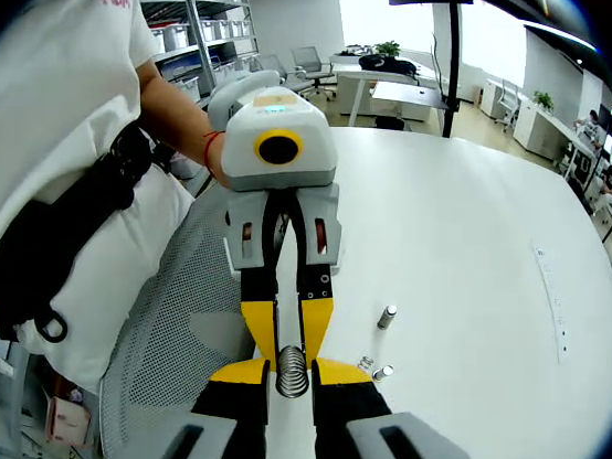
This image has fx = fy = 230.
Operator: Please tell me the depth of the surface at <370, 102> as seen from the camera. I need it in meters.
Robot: Estimated at 2.519 m.
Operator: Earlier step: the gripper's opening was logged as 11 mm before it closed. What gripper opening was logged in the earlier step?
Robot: The gripper's opening was logged as 11 mm.
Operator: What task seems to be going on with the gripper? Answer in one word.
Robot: Grasping
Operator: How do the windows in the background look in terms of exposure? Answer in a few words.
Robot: Overexposed, washed out to white
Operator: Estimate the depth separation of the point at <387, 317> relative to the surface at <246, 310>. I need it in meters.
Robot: Approximately 0.128 m.
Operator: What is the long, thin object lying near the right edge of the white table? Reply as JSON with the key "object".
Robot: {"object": "ruler or measuring strip"}
